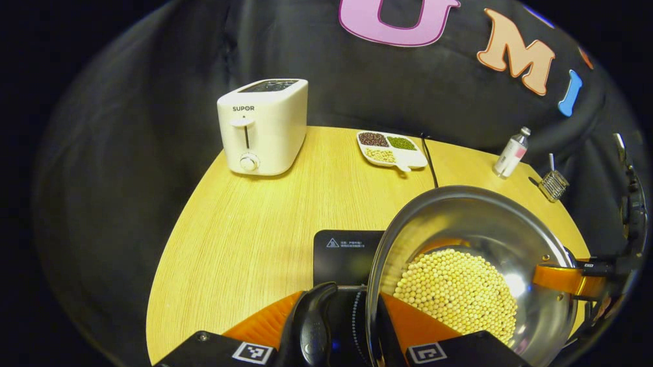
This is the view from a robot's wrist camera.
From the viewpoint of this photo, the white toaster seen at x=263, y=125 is 295 mm away.
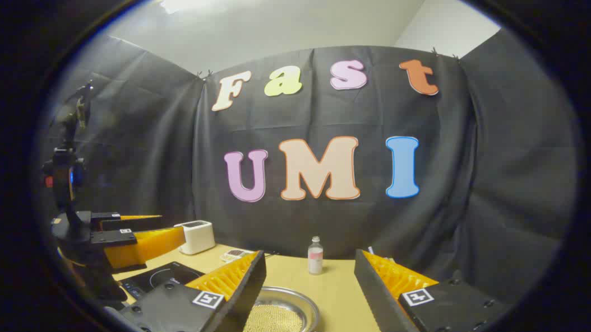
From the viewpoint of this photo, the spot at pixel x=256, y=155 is 969 mm away.
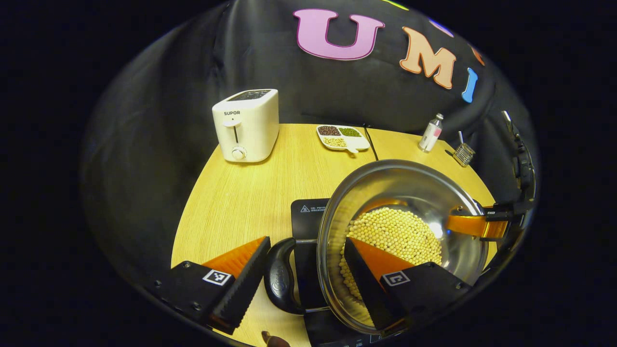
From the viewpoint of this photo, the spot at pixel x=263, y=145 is 335 mm away.
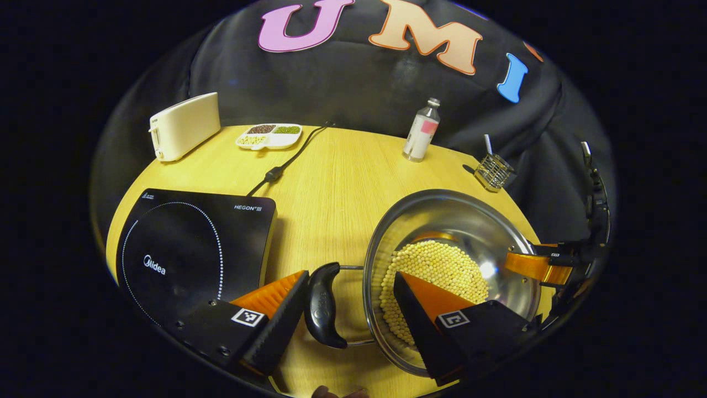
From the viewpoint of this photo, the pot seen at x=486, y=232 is 201 mm away.
